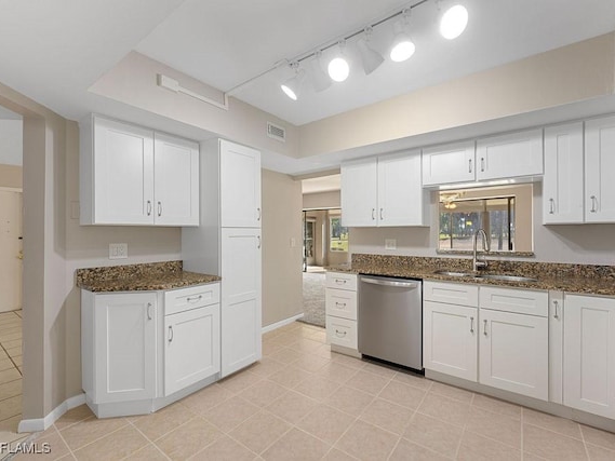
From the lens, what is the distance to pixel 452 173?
2659 mm

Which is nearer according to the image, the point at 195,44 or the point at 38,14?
the point at 38,14

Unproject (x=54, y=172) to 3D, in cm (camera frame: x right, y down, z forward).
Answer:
(-181, -42, 218)

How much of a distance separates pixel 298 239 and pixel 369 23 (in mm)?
3015

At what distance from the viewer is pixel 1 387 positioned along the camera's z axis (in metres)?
2.58

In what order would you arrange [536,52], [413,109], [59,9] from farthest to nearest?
1. [413,109]
2. [536,52]
3. [59,9]

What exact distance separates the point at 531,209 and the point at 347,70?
2047 millimetres

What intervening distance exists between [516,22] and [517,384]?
2456 mm

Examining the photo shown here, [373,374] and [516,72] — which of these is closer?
[516,72]

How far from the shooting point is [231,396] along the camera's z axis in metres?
2.39

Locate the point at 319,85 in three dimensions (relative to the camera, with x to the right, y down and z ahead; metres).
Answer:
(0.09, -1.07, 2.15)

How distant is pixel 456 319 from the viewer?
238 cm

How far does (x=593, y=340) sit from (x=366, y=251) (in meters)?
2.15

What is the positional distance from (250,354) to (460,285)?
2.04 metres

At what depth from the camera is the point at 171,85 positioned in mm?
2219

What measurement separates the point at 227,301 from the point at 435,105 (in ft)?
8.16

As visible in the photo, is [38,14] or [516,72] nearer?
[38,14]

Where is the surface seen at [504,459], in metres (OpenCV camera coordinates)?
(1.14, 1.32, 1.62)

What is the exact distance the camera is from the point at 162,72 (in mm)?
2190

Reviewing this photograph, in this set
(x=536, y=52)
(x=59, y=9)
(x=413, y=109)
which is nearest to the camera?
(x=59, y=9)

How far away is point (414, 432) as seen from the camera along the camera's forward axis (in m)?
1.88

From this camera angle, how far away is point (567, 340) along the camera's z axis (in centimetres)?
192

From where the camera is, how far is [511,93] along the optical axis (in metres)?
2.06
